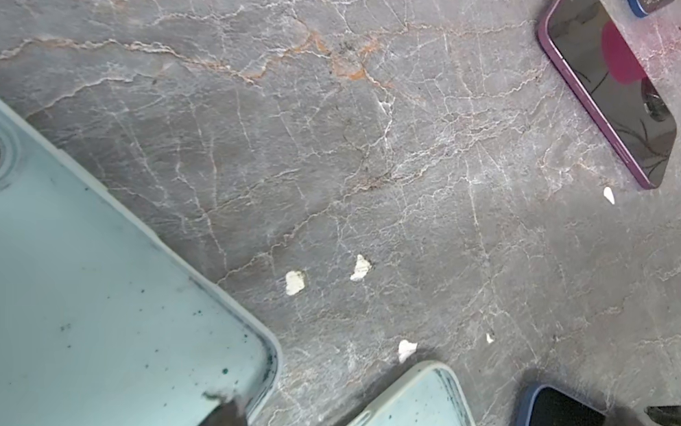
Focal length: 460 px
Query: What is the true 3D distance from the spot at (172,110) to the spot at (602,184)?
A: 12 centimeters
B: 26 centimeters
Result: B: 26 centimeters
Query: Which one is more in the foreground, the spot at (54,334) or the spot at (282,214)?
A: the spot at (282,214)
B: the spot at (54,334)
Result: B: the spot at (54,334)
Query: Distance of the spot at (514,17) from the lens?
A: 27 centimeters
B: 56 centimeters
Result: A: 27 centimeters
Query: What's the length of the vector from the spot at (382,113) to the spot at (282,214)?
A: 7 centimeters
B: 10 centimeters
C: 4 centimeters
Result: A: 7 centimeters
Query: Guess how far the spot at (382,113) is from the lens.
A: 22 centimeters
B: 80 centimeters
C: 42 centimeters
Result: A: 22 centimeters
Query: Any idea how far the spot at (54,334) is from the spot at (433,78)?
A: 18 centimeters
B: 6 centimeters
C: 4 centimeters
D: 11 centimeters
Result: A: 18 centimeters
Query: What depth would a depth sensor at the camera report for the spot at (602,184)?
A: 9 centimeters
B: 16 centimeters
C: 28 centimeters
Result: C: 28 centimeters
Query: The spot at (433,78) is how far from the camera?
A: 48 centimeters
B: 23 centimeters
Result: B: 23 centimeters
